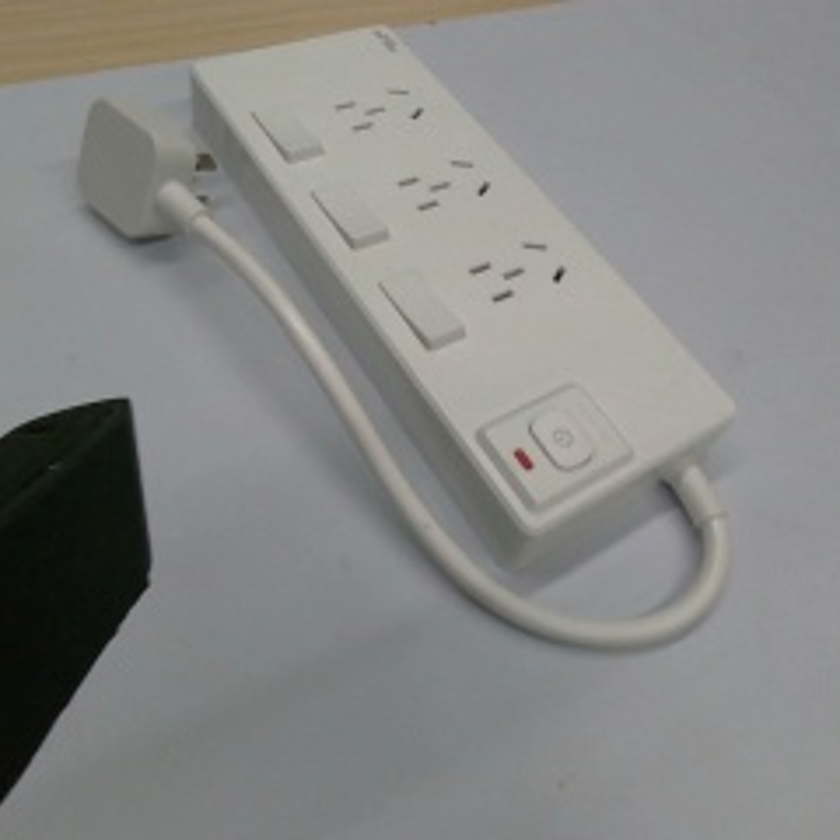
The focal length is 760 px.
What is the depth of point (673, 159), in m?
0.338
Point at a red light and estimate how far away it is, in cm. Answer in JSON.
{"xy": [526, 456], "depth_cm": 20.9}
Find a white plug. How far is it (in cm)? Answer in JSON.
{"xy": [120, 162], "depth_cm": 24.1}
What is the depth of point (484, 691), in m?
0.198
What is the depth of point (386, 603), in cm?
20.6
